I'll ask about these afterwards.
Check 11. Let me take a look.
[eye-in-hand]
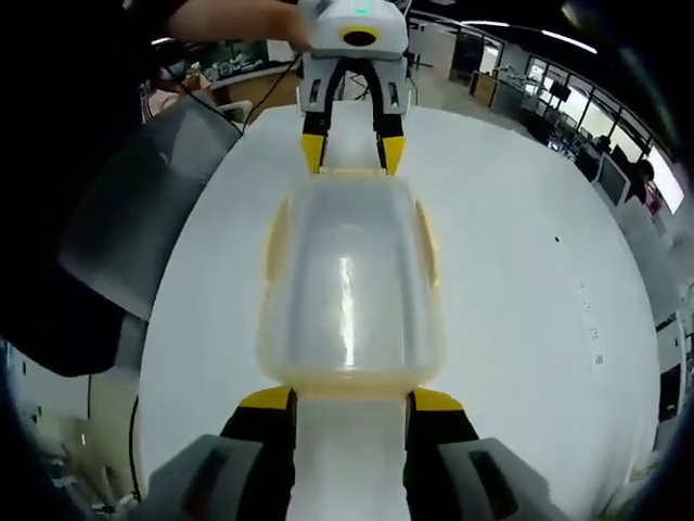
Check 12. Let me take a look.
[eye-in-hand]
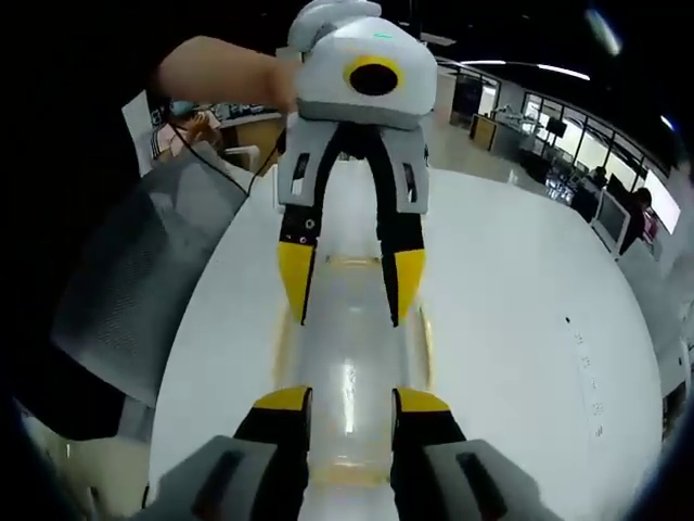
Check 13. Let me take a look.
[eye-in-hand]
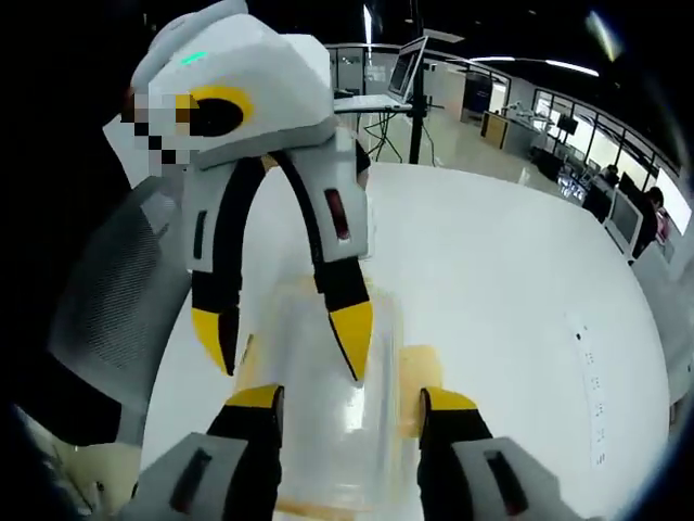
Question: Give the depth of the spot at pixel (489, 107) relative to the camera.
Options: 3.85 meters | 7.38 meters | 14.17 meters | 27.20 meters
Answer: 3.85 meters

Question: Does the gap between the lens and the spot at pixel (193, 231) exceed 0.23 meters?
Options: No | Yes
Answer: No

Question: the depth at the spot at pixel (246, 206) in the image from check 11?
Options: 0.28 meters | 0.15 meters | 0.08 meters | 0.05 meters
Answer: 0.28 meters

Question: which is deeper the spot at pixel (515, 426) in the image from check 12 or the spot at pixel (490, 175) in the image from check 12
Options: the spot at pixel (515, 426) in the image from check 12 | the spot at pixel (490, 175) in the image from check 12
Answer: the spot at pixel (490, 175) in the image from check 12

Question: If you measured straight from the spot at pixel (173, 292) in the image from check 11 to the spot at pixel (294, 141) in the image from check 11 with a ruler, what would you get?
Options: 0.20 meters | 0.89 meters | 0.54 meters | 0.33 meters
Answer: 0.33 meters

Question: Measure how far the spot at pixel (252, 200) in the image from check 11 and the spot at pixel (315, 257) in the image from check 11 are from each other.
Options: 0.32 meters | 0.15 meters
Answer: 0.15 meters

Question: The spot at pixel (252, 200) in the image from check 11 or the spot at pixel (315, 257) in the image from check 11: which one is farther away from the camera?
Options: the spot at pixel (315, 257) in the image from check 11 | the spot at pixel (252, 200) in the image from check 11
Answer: the spot at pixel (252, 200) in the image from check 11

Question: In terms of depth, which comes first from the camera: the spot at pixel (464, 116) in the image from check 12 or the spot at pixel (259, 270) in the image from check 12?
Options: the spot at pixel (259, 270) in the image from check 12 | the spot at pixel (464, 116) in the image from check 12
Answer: the spot at pixel (259, 270) in the image from check 12

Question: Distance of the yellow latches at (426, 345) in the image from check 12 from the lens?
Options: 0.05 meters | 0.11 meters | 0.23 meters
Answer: 0.23 meters

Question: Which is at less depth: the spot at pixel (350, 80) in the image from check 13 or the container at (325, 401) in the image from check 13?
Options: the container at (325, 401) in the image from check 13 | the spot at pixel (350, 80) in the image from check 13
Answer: the container at (325, 401) in the image from check 13

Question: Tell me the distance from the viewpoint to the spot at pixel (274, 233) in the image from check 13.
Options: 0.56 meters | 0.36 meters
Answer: 0.36 meters

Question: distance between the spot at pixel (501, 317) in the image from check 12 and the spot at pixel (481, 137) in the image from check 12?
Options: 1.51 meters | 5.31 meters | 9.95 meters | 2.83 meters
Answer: 5.31 meters

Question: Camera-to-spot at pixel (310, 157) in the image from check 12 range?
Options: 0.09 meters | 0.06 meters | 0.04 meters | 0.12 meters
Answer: 0.12 meters

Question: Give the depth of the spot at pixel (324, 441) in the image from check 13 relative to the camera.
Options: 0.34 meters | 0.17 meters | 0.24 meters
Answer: 0.17 meters

